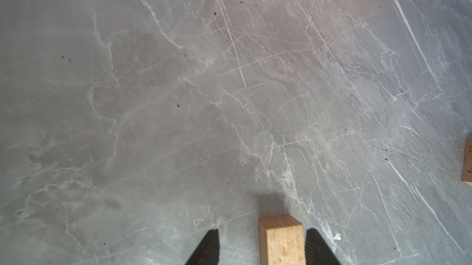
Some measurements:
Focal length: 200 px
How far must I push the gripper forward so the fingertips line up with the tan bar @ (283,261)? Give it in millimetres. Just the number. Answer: 31
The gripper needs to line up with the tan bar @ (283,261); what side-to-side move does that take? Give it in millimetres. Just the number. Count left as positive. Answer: -16
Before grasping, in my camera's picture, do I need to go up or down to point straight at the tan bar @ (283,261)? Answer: down
